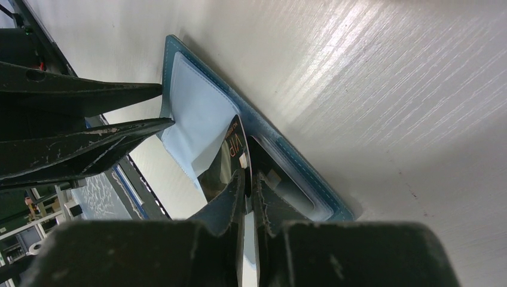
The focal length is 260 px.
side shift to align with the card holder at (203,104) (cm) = 3.0 left
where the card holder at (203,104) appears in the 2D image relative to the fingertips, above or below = above
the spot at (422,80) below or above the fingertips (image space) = above
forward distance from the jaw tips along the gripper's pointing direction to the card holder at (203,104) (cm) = 4.6
